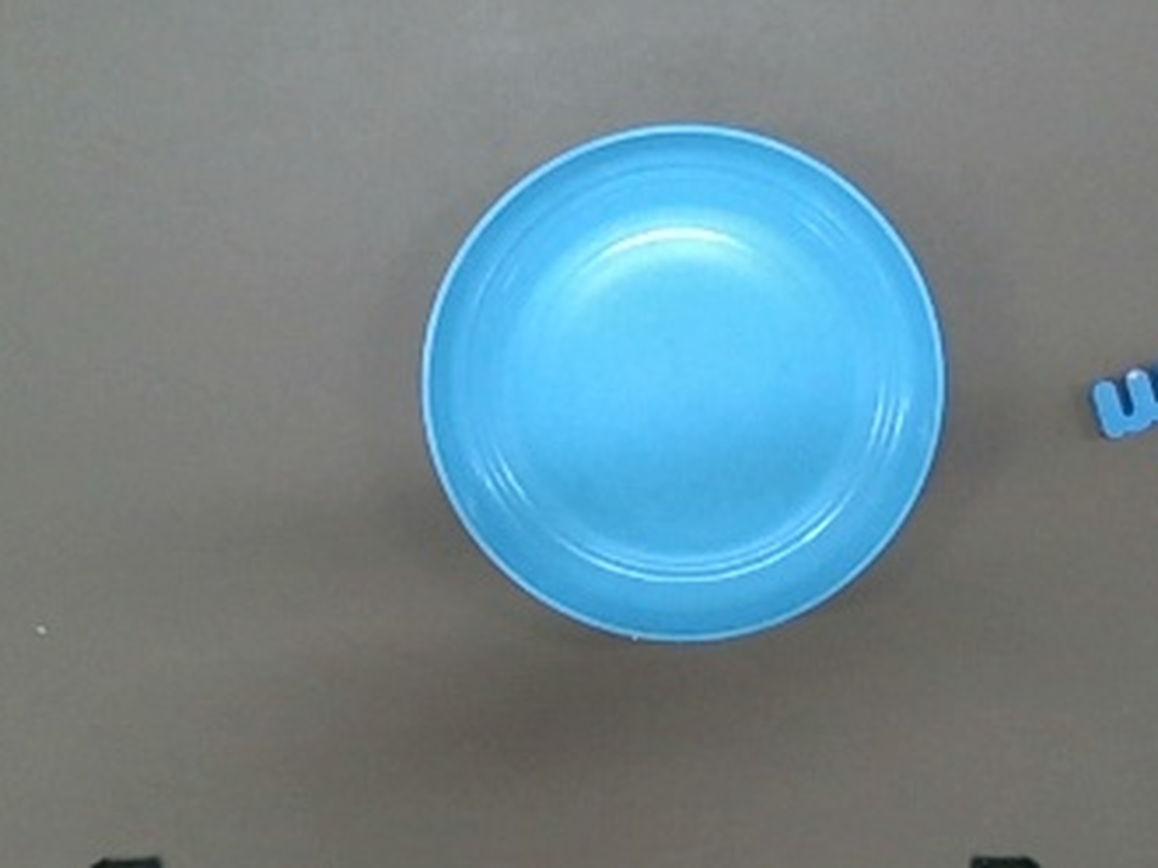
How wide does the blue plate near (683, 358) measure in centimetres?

19.7 centimetres.

